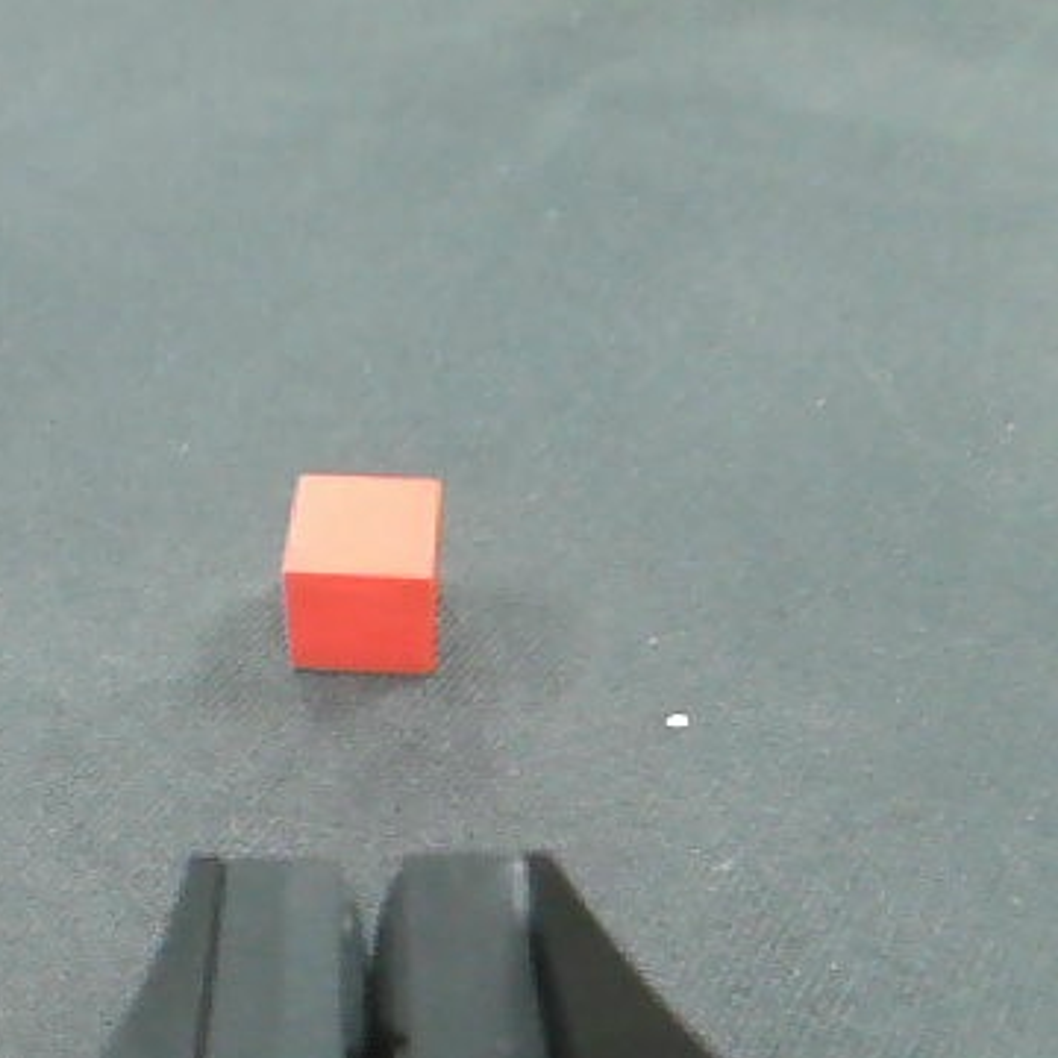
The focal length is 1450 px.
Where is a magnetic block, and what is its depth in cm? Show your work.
Pixel: (365, 533)
Opposite edges: (358, 672), (364, 478)
Span in pixels = √((364 − 358)² + (672 − 478)²) = 194 px
Real span ≈ 4.7 cm
Distance from the camera = focal length × real span / span in pixels = 1450 × 4.7 / 194 = 35.1 cm
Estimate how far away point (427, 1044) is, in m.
0.097
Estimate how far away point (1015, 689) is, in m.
0.342
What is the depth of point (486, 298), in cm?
46.9
